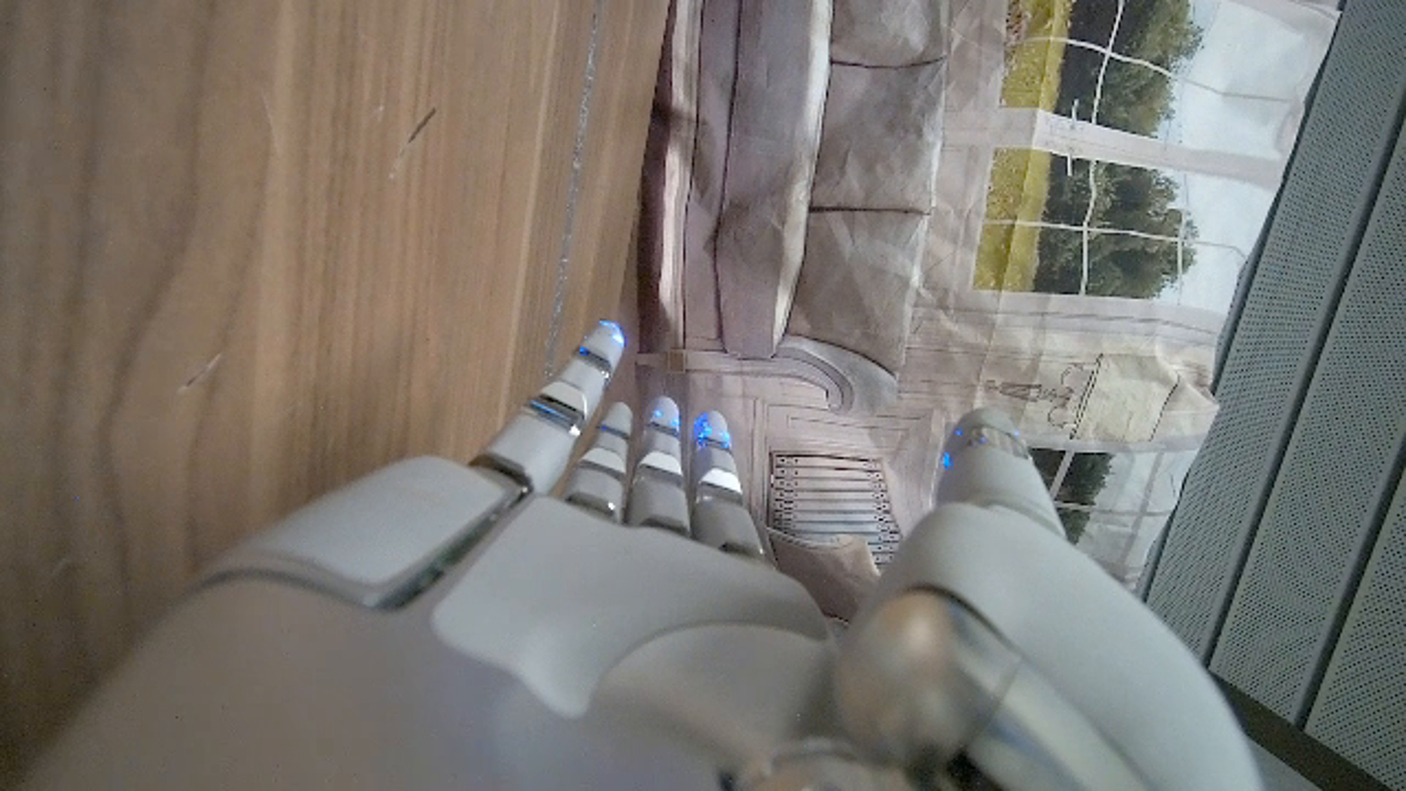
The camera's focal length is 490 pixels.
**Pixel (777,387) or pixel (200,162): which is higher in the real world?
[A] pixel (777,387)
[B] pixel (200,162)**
A

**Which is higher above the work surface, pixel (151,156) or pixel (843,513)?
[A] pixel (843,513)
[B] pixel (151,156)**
A

